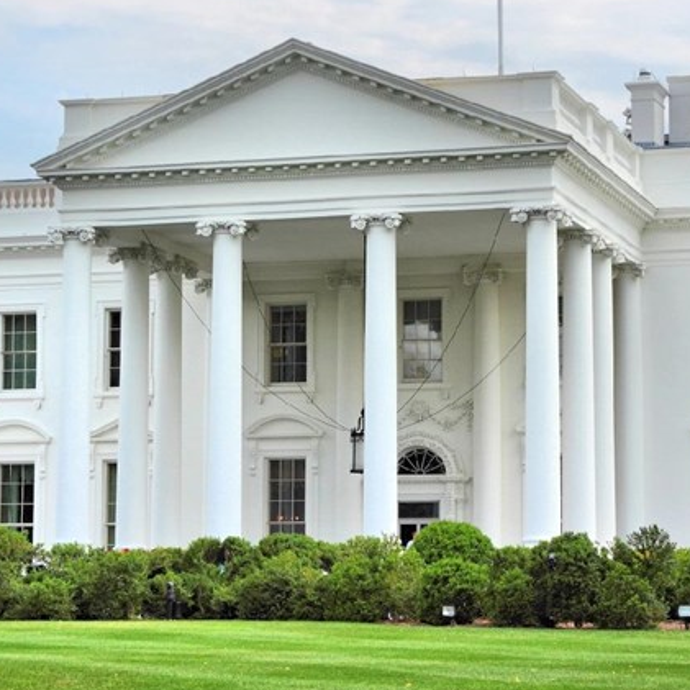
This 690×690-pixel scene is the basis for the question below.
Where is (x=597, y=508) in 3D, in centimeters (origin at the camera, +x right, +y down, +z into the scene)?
(544, 353, 4292)

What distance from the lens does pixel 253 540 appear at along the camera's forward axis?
47.9 meters

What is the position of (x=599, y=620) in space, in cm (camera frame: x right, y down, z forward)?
(396, 429, 3111)

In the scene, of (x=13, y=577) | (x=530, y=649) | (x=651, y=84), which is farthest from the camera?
(x=651, y=84)

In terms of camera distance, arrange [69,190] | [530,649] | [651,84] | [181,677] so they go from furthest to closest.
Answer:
[651,84]
[69,190]
[530,649]
[181,677]

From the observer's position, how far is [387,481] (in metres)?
39.0

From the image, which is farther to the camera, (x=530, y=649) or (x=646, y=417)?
(x=646, y=417)

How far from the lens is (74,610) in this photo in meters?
34.2

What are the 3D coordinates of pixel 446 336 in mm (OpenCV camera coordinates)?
(2373, -191, 46527)

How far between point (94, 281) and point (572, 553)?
70.5ft

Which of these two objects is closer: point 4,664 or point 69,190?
point 4,664

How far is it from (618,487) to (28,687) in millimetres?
27729

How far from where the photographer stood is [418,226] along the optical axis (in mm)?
42142

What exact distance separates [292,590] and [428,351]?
13.9 metres

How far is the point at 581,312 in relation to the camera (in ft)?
133

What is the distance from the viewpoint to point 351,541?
119 feet

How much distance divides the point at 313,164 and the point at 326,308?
7.89 m

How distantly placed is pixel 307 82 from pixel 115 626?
14218 millimetres

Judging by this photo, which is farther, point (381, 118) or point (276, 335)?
point (276, 335)

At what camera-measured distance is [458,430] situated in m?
46.5

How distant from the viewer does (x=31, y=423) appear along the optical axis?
166 feet

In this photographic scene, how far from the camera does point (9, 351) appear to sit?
168 feet

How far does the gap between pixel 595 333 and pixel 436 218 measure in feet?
16.3
